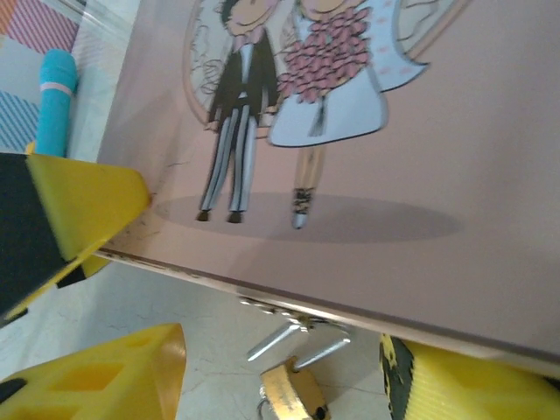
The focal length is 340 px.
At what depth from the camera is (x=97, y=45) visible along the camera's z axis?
48.6 centimetres

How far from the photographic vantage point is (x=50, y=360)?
13.61 inches

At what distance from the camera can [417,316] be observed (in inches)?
2.52

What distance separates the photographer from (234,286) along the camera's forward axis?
95mm

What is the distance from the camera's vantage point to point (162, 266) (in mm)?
118

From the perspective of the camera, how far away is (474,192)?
0.063m

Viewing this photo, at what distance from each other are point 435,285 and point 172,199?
9.1 cm

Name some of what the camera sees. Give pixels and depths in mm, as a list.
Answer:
- table (201, 306): 226 mm
- padlock (293, 394): 148 mm

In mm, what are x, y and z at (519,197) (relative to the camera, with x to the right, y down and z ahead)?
(42, -2, 58)

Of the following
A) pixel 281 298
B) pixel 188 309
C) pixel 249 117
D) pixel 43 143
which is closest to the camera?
pixel 281 298

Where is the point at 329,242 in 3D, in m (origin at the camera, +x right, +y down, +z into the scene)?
(0.012, 0.007, 0.079)

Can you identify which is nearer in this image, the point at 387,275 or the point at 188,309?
the point at 387,275

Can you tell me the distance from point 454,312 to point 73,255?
0.103m

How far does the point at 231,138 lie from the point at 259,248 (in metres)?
0.039

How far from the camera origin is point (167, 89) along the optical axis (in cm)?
14.5

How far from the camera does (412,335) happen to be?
6.5cm

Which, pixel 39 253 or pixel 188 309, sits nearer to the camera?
pixel 39 253

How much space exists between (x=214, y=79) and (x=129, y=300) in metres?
0.222
